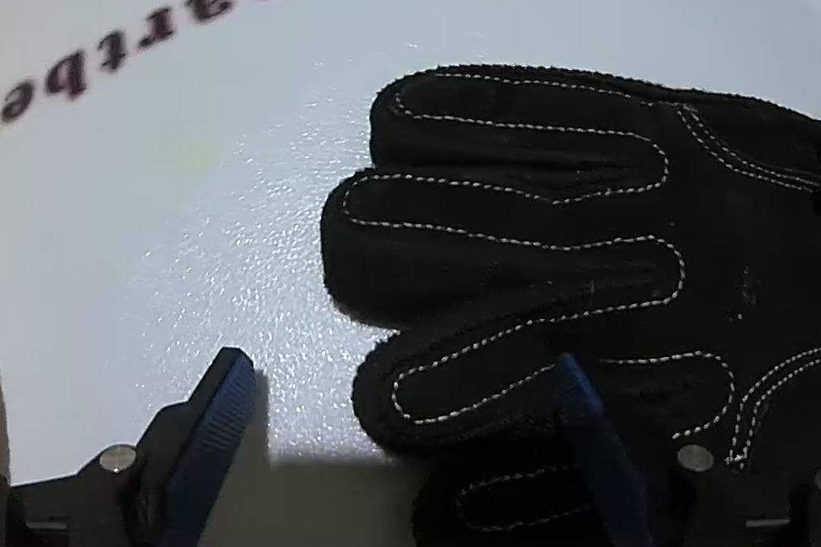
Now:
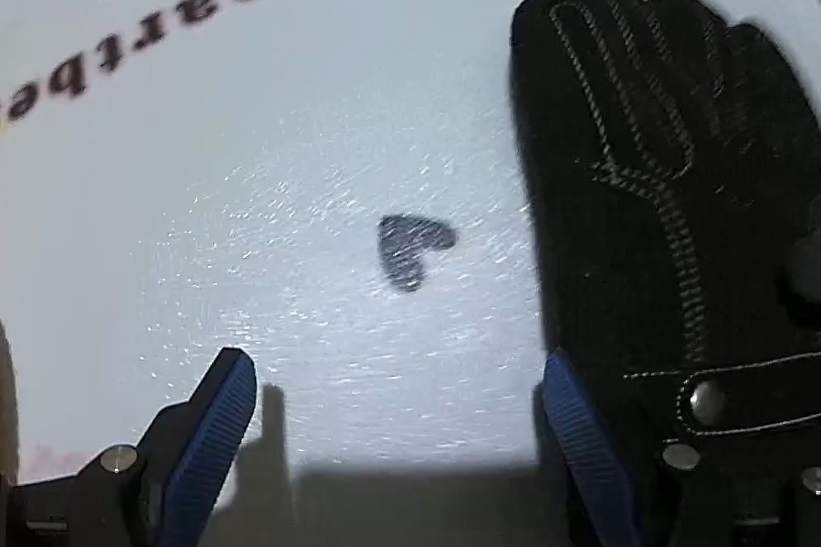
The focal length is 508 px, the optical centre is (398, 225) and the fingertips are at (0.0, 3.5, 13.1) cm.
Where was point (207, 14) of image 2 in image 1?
[221, 10]
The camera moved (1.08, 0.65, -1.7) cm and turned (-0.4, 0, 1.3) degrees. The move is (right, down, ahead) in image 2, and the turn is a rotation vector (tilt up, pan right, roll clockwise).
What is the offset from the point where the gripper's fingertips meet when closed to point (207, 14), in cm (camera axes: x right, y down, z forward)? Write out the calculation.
In image 1: (221, 10)
Lens distortion: too large to triangulate
Depth by eye ≈ 18.6 cm
Right of the camera ≈ -7.9 cm
Down from the camera ≈ -8.7 cm
Offset = (right, down, depth) - fingertips = (-7.9, -8.7, 18.6) - (0.0, 3.5, 13.1) = (-7.9, -12.2, 5.5) cm
Between the fingers? no
